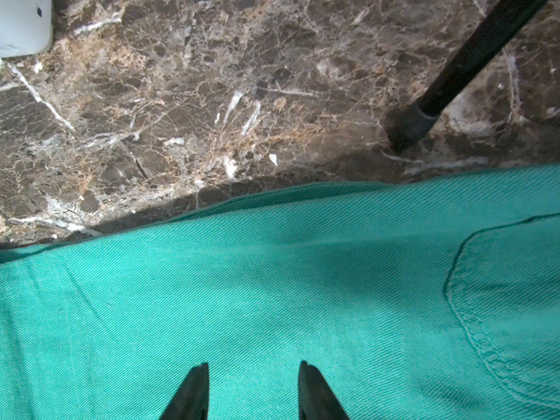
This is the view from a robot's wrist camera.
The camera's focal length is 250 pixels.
**Question:** Counting objects from the left edge of the photo, would the sewn patch pocket near x=537, y=311 be counted before the prongs near x=188, y=409?
**Answer:** no

**Question:** Which horizontal direction in the image must a gripper holding the prongs near x=188, y=409 go to deliver it to the sewn patch pocket near x=537, y=311, right or left?
**Answer:** right

